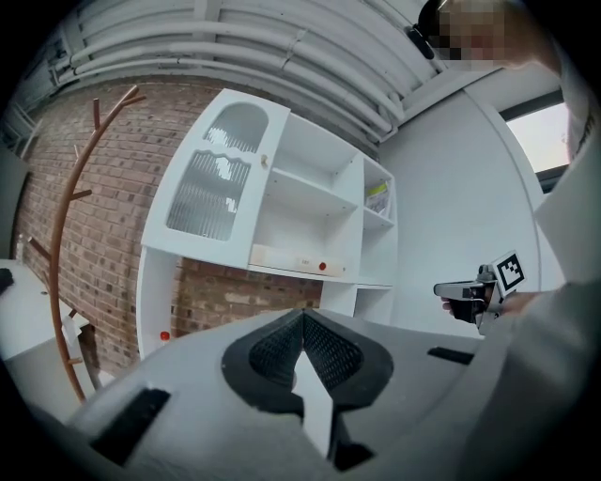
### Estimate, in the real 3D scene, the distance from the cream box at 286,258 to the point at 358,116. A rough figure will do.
134 cm

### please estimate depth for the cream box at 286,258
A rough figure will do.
42 cm

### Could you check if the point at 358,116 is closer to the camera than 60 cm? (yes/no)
No

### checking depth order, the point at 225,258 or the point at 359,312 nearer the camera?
The point at 225,258

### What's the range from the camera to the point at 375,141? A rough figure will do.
125 cm

